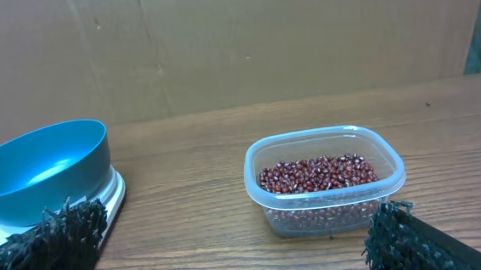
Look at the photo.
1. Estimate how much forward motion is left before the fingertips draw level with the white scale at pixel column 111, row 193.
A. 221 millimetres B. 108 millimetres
A
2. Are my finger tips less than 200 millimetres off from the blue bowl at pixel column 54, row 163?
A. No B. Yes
A
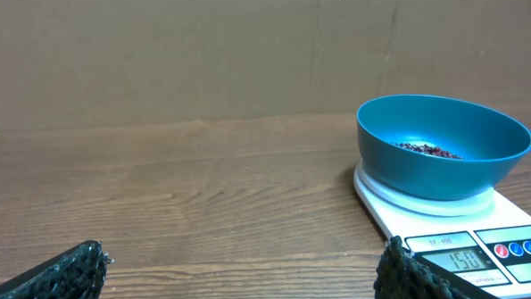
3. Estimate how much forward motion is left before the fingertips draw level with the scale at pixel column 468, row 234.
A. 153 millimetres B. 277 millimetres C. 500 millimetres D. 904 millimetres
A
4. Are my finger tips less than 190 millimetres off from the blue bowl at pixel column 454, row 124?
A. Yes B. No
B
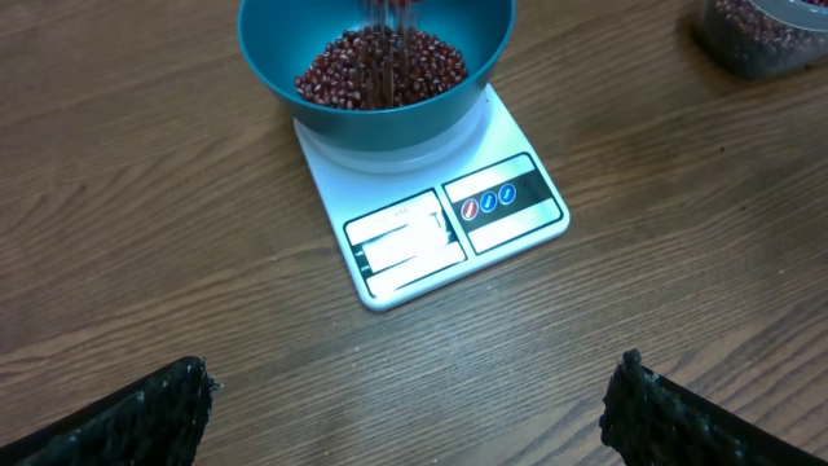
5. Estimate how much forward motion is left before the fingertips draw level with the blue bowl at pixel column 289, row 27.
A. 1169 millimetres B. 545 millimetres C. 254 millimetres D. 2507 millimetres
C
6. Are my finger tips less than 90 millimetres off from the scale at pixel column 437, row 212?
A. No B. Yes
A
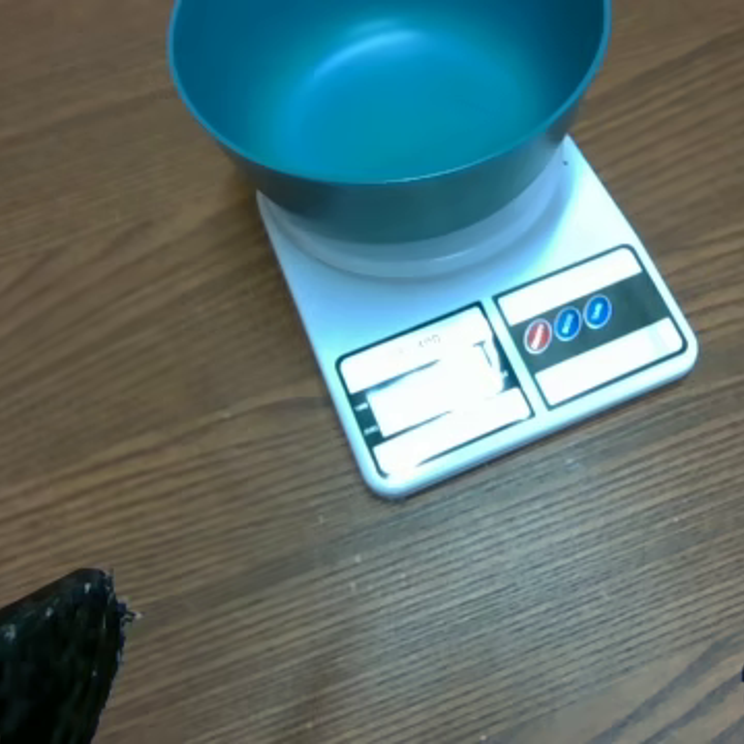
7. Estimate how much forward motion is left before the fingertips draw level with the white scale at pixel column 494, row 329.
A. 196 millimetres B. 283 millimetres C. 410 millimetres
A
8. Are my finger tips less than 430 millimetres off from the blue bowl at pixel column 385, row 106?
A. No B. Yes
B
